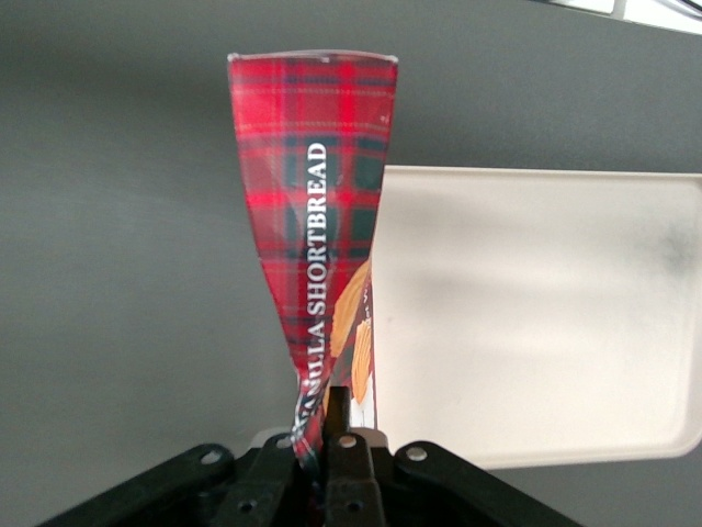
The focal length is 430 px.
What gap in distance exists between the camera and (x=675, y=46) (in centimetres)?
37.0

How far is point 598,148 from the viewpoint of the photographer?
37.1 centimetres

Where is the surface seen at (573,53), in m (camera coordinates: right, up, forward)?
(0.187, 0.184, 0.360)

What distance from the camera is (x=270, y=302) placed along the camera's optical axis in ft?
1.16

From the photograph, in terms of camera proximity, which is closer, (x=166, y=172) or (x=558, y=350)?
(x=166, y=172)

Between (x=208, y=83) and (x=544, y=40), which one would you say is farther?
(x=544, y=40)

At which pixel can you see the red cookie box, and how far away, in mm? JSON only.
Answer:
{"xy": [312, 198], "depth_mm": 98}

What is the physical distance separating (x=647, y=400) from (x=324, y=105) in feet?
1.48

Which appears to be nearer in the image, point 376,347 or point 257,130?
point 257,130

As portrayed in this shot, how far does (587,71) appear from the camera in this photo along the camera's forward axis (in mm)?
363

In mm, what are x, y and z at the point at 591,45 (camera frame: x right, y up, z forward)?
(203, 191, 361)

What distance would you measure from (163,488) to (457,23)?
0.38 meters

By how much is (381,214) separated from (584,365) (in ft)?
0.77

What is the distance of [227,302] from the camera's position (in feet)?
1.15

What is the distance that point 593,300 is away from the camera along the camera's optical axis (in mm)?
386

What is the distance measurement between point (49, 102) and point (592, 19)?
442mm

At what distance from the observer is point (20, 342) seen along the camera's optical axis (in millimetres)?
334

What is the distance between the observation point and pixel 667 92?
1.226ft
